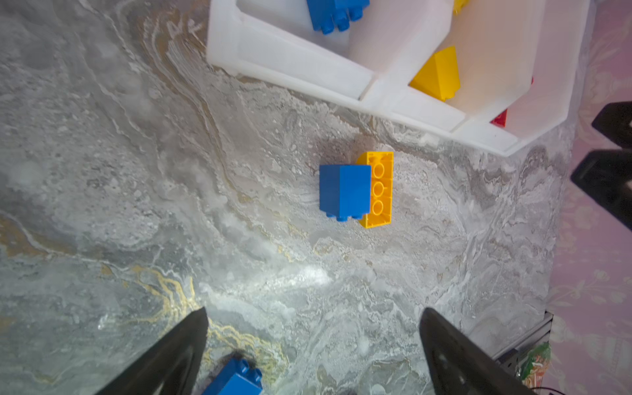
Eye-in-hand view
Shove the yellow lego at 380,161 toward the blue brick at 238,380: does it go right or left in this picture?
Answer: left
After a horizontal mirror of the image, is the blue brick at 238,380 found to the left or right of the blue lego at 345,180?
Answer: right
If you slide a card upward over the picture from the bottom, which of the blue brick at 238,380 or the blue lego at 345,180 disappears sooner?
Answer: the blue brick
